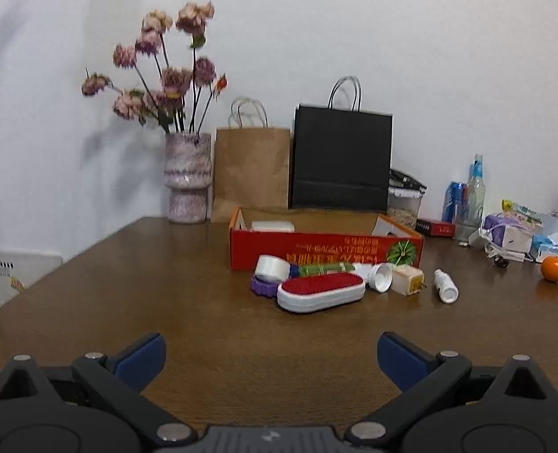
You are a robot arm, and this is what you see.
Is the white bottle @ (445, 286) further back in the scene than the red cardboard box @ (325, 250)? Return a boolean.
False
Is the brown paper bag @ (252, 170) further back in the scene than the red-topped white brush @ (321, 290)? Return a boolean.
True
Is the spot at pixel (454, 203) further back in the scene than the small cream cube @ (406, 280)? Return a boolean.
True
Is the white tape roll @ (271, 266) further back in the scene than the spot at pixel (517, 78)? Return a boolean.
False
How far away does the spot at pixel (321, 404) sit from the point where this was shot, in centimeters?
24.4 cm.
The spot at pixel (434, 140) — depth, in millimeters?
943 mm.
